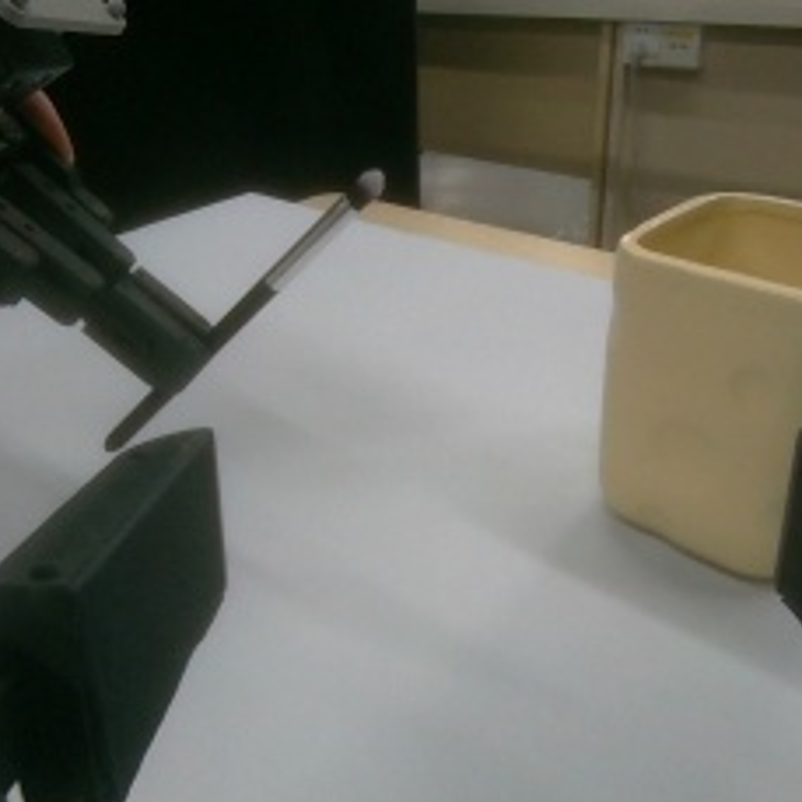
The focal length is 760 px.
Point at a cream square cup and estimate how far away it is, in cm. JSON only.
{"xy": [772, 288], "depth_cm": 21.5}
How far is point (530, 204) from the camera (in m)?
2.226
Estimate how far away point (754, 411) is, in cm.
23.4
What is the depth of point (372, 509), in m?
0.316
